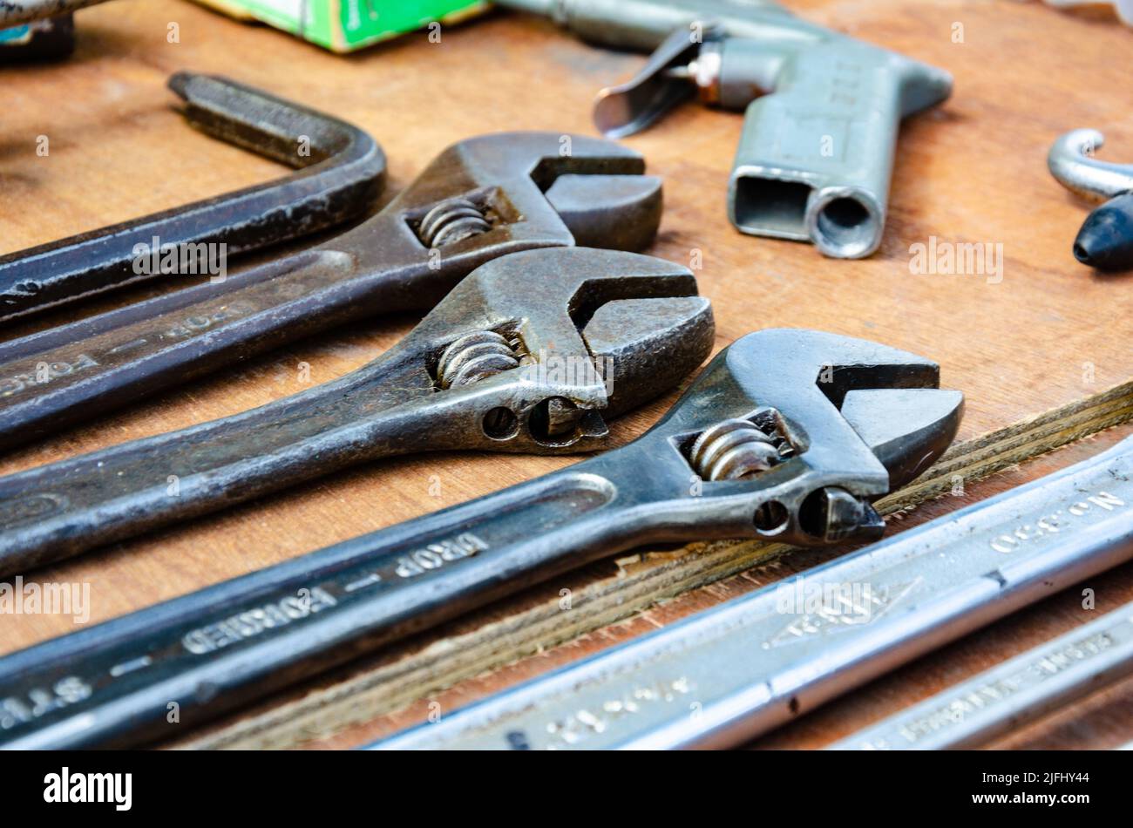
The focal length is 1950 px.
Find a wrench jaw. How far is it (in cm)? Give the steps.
Pixel: (803, 435)
Edge pixels: (644, 460), (961, 401)
Size in pixels = sqrt((961 - 644)**2 + (460 - 401)**2) = 322 px
Physical size ~ 6.8 cm
Distance from the camera = focal length * physical size / size in pixels = 1950 * 6.8 / 322 = 41.2 cm
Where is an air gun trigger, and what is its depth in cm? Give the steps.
Pixel: (657, 83)
Edge pixels: (601, 132), (720, 30)
Size in pixels = sqrt((720 - 601)**2 + (132 - 30)**2) = 157 px
Physical size ~ 4.8 cm
Distance from the camera = focal length * physical size / size in pixels = 1950 * 4.8 / 157 = 59.6 cm
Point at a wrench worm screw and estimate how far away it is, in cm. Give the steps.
Pixel: (732, 451)
Edge pixels: (689, 457), (774, 445)
Size in pixels = sqrt((774 - 689)**2 + (457 - 445)**2) = 86 px
Physical size ~ 1.8 cm
Distance from the camera = focal length * physical size / size in pixels = 1950 * 1.8 / 86 = 40.8 cm
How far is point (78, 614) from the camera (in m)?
0.39
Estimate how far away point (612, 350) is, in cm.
43.6
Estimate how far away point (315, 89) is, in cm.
62.5
